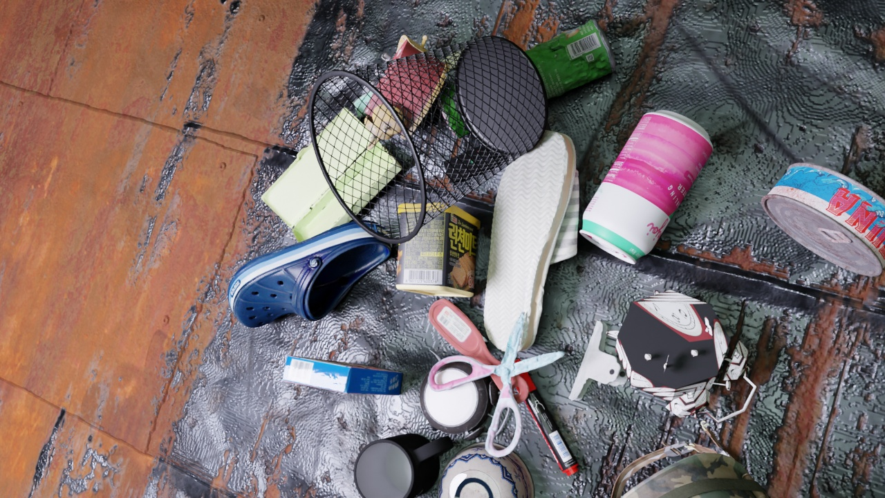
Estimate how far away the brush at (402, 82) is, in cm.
91.3
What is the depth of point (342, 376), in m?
0.775
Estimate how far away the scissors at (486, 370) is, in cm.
74.4
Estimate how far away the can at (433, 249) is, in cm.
79.1
